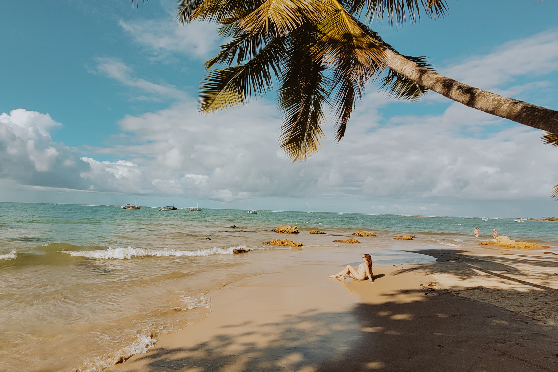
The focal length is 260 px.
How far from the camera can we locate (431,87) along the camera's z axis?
3592 millimetres

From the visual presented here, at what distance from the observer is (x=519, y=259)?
1130cm

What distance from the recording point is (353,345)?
11.2ft

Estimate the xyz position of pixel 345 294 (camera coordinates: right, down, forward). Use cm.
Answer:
(150, 243, 591)

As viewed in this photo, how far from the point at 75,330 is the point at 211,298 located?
7.76 feet

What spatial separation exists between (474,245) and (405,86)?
1751 cm

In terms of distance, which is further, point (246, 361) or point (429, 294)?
point (429, 294)

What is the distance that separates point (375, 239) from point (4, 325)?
21.8 metres

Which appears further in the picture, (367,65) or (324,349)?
(367,65)

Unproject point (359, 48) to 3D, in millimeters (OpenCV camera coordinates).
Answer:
(1309, -2239, 4281)

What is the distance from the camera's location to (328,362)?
3006 millimetres

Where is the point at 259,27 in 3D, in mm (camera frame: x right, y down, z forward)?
(-338, -2813, 4680)

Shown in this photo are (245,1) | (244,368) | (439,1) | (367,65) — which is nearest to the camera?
(244,368)

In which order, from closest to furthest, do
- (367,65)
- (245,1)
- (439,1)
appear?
(367,65), (439,1), (245,1)

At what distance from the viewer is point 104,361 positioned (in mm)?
3277

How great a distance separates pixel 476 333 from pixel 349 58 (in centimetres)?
449

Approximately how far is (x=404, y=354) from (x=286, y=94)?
641cm

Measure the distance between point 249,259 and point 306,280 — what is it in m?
4.25

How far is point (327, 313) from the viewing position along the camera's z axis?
15.4 ft

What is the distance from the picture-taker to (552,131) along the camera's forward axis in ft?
7.90

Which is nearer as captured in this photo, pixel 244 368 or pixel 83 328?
pixel 244 368

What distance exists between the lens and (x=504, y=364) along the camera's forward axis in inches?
108

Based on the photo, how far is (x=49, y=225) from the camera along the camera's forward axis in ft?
74.8
